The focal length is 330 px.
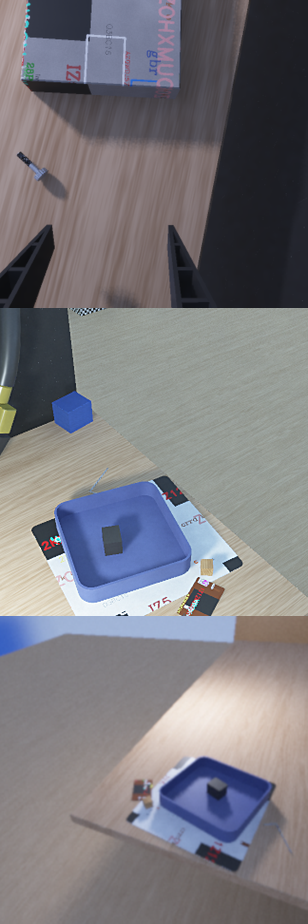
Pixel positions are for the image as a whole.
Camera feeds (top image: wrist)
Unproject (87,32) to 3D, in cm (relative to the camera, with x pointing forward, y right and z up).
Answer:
(21.1, -4.2, 7.6)

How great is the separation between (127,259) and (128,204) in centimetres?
3.6

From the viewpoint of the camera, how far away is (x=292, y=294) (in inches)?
9.78

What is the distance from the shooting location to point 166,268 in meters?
0.22

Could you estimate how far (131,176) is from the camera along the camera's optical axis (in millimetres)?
227

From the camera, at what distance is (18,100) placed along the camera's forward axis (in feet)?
0.74

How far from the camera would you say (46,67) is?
0.677 feet

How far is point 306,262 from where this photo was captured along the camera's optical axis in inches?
9.41

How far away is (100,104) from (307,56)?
0.685 feet

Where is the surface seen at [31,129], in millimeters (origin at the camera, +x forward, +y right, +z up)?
(226, -83, 16)

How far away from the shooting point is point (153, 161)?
229 millimetres

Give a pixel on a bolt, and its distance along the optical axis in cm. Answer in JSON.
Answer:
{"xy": [33, 167], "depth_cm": 21.6}

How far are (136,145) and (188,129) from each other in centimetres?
3.8

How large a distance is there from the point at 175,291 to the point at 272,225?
0.19m

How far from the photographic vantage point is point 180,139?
0.764ft
